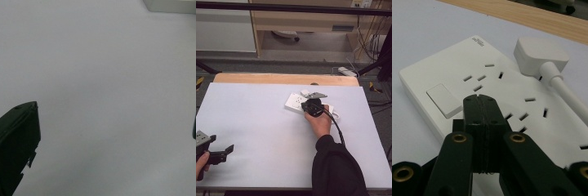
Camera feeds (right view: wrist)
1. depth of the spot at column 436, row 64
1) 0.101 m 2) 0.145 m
2
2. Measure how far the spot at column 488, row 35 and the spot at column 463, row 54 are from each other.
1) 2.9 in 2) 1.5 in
1
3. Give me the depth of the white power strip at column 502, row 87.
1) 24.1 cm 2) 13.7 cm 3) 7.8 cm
2
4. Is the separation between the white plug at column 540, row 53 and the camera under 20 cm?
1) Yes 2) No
1
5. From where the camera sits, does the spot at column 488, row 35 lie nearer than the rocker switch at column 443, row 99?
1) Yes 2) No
2
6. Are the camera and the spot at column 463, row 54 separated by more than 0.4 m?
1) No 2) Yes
1
